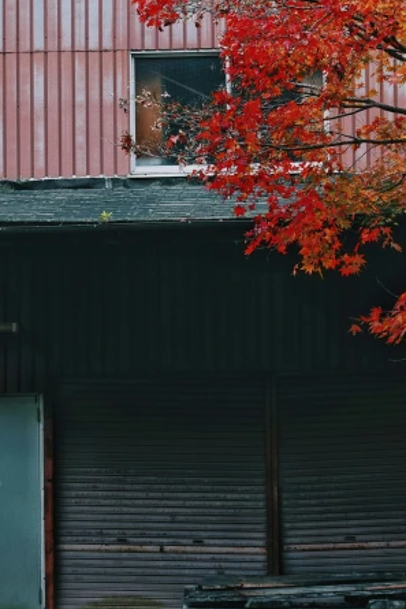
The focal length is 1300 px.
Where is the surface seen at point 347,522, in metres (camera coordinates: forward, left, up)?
(15.80, -1.75, -2.61)

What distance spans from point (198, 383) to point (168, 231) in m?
2.15

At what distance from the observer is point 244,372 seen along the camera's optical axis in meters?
15.9

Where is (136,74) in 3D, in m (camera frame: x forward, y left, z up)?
(16.28, 0.84, 2.89)

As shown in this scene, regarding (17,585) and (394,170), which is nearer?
(394,170)

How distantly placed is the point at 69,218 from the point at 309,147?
13.5ft

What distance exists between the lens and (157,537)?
628 inches

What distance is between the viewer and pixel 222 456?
15.9 m

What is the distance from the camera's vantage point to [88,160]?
16091 millimetres

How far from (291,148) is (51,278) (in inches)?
225

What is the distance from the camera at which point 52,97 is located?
52.9 ft

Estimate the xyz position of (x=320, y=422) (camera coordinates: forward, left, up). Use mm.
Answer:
(15878, -1427, -1424)

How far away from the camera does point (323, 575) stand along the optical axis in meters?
15.6

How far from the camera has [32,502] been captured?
1607 centimetres

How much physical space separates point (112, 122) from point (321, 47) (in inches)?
228

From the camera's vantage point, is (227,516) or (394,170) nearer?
(394,170)

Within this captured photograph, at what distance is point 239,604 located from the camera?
14.9m

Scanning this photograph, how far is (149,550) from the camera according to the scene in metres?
15.9

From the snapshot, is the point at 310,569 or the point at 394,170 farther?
the point at 310,569

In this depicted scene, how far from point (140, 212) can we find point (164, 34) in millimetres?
2833

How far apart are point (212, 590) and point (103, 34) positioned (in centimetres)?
683
